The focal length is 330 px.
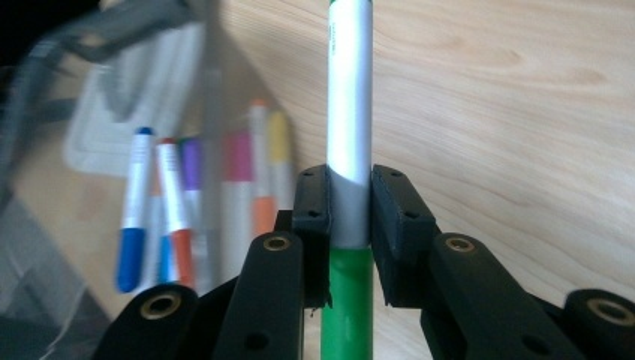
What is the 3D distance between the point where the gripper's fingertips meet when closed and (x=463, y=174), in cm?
14.1

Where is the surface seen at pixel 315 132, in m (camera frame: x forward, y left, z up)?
(0.272, 0.001, 0.039)

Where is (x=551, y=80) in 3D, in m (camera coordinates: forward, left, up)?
(0.216, -0.157, 0.066)

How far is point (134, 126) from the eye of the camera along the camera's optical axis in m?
0.349

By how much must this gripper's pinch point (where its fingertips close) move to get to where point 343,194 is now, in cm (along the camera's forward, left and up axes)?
(-1.6, 0.1, 0.2)

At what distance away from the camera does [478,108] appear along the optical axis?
22.9 centimetres

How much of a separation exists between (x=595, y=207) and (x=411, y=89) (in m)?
0.139

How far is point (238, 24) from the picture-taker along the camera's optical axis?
34.4 cm

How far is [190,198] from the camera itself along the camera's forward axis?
0.882ft

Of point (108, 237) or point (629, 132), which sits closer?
point (629, 132)

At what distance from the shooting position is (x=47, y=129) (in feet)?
1.384

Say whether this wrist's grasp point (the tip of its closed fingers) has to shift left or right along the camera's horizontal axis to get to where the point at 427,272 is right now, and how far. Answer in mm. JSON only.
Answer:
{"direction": "right", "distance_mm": 17}

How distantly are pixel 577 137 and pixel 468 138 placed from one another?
0.205 ft

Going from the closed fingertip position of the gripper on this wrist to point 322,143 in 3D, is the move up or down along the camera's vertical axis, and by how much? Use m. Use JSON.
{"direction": "up", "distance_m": 0.036}

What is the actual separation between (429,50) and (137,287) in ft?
0.949

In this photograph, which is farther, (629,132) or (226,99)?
(226,99)

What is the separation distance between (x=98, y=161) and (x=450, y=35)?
0.374 m

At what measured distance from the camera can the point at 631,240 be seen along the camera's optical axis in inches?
7.03

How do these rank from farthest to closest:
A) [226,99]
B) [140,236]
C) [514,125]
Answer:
[226,99] > [140,236] > [514,125]

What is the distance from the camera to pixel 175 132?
32.7 centimetres

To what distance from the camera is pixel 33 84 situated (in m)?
0.219

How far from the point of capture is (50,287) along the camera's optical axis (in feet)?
1.108

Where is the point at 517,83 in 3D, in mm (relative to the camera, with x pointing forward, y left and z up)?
(223, -139, 66)

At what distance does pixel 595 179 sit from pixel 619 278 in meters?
0.056

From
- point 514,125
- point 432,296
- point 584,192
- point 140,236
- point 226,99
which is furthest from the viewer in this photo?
point 226,99

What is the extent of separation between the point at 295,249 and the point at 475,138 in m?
0.195
